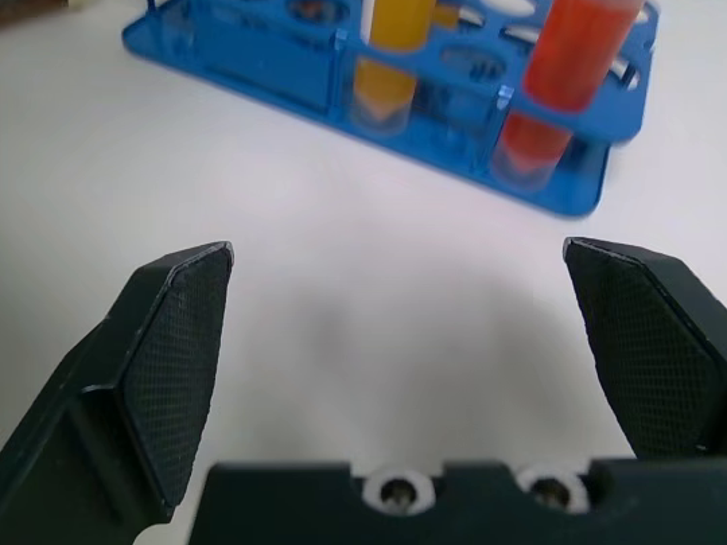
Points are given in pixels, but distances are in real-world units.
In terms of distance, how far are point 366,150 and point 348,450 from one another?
134 millimetres

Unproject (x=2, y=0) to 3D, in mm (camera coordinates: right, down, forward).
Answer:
(-174, -131, 245)

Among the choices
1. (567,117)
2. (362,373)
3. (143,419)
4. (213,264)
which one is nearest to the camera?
(143,419)

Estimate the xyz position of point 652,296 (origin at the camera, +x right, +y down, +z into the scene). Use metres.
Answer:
(0.041, 0.003, 0.075)

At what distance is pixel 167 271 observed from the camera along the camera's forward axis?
0.078 m

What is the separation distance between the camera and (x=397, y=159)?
233 mm

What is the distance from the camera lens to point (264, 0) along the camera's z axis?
21.7 cm

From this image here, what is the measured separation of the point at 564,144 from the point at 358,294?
106 mm

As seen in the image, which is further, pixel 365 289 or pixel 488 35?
pixel 488 35

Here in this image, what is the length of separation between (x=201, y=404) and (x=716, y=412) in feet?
0.235

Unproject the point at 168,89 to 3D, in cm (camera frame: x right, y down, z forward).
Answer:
(-9.0, -8.5, 24.0)

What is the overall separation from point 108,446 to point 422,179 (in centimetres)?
18.4

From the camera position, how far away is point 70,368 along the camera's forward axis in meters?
0.062

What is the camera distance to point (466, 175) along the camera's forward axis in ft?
0.749

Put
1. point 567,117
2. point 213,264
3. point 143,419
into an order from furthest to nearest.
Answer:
point 567,117
point 213,264
point 143,419

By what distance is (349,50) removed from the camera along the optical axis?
20.9 centimetres

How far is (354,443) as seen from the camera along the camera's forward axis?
0.151 meters

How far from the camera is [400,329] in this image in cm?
17.5

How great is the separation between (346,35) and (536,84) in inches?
3.00

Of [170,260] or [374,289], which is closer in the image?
[170,260]

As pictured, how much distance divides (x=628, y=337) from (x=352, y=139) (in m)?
0.176

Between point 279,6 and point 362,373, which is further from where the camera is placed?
point 279,6

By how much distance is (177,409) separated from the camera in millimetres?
75
